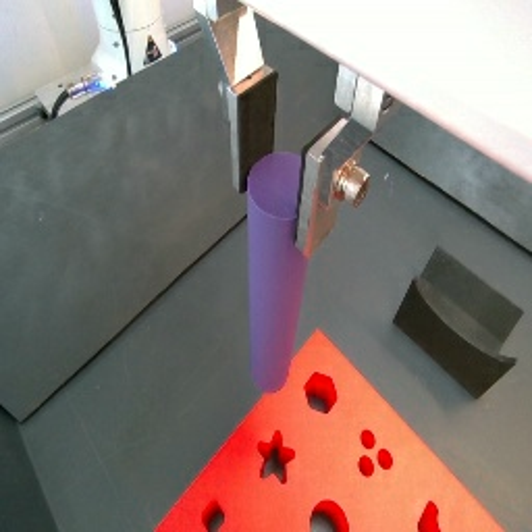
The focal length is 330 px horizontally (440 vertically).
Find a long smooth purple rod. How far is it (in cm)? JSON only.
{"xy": [271, 281], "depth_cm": 17.3}
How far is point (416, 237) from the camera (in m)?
0.517
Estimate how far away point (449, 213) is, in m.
0.544
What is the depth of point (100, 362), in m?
0.413
